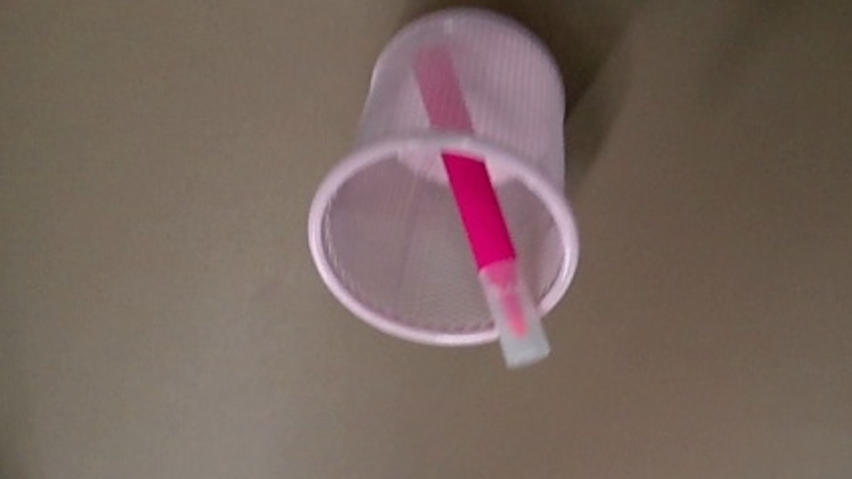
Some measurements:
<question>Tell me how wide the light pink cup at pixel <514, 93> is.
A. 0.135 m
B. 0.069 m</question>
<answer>B.</answer>
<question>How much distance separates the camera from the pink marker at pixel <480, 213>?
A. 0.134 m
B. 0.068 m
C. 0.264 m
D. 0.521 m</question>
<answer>C.</answer>
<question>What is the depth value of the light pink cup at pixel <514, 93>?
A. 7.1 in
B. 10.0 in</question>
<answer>B.</answer>
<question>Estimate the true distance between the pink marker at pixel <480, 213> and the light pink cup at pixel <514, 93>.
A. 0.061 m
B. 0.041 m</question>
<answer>B.</answer>
